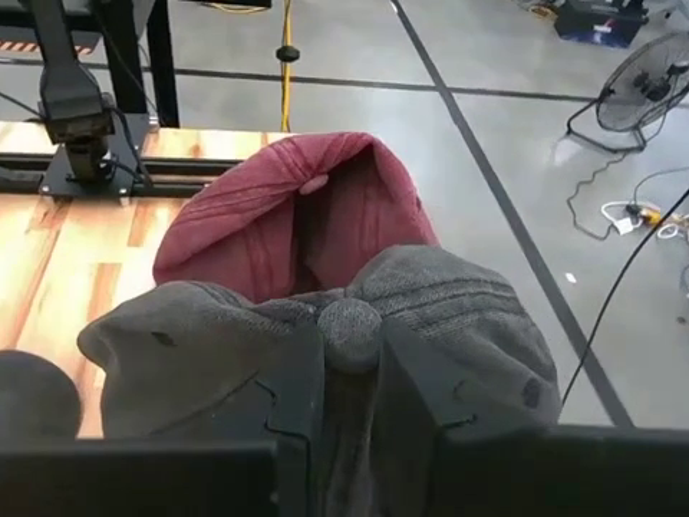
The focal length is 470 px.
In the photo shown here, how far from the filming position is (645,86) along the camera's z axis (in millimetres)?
2561

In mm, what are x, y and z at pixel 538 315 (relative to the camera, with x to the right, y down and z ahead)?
(716, 211, 1792)

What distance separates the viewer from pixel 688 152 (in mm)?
2805

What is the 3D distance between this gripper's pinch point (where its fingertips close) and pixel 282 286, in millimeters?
161

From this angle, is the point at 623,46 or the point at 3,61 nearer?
the point at 3,61

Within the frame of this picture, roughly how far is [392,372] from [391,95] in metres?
2.888

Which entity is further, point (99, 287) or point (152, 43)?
point (152, 43)

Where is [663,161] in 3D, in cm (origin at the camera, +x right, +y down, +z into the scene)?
(174.5, -53.2, 271.0)

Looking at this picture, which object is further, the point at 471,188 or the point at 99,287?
the point at 471,188

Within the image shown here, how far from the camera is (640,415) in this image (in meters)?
1.565

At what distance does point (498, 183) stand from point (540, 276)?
59.8cm

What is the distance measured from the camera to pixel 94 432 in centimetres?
43.6

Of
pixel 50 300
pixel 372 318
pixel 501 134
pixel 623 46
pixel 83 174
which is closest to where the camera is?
pixel 372 318

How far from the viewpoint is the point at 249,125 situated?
235.4 cm

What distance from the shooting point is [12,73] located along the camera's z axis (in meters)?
2.300

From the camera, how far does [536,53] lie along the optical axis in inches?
137.64

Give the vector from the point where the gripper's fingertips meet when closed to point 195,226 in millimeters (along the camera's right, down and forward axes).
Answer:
(-78, -36, 129)

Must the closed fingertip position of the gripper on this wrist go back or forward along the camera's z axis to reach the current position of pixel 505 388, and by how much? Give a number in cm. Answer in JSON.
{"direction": "forward", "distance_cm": 2.3}

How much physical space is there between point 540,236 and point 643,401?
0.770 m

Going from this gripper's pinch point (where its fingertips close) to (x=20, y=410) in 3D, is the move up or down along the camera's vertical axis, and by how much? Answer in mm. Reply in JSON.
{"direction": "down", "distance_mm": 122}

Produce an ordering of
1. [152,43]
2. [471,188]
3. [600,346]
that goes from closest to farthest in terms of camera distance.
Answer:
[152,43], [600,346], [471,188]

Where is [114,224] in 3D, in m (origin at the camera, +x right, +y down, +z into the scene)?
(-0.322, -0.047, 0.622)

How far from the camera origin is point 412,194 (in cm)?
24.3

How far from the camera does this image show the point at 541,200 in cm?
230.0

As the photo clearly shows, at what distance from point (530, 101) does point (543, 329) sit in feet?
5.922

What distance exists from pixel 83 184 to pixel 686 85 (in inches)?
117.12

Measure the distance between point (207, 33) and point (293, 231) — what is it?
10.585 ft
